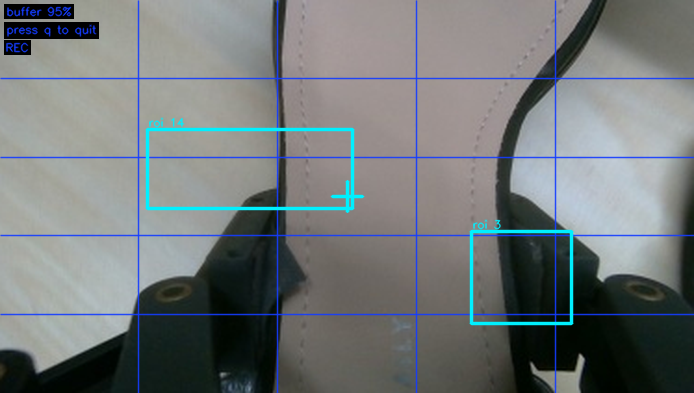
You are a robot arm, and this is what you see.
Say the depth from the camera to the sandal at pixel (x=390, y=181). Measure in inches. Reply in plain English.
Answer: I'd estimate 3.3 inches.
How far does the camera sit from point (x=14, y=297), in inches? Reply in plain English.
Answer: I'd say 6.8 inches.
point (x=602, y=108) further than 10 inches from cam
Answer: No
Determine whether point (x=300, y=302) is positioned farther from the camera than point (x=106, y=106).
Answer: No
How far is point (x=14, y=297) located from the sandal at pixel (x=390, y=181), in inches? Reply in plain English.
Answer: My estimate is 7.2 inches.
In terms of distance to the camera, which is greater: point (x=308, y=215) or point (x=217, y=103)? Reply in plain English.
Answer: Point (x=217, y=103), I'd say.
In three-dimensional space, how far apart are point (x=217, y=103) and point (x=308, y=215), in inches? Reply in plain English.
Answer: Around 3.9 inches.
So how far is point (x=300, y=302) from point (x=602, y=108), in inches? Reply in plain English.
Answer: About 5.3 inches, straight-line.
